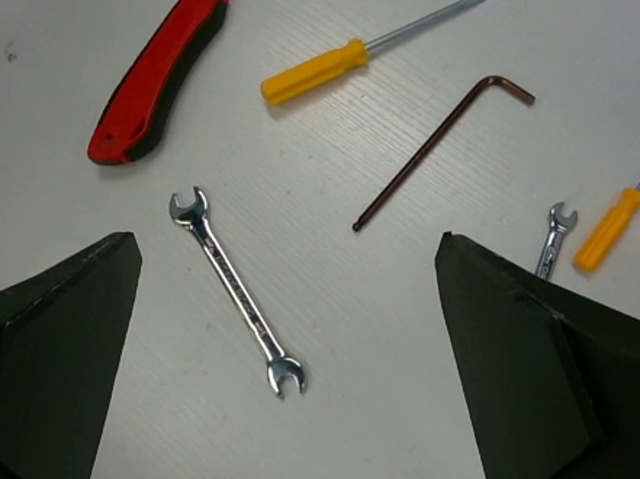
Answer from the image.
Query: Which direction, right or left in the image, do you nudge the orange screwdriver at 325,68 to move it nearer the small screwdriver at 637,190?
Result: right
Query: In the camera view, is neither 'the gripper is right of the small screwdriver at 637,190' nor 'the small screwdriver at 637,190 is left of the gripper' false?
Result: no
Query: Could the gripper sweep through the whole left half of the photo and hit the hex key at 424,150?
Result: no
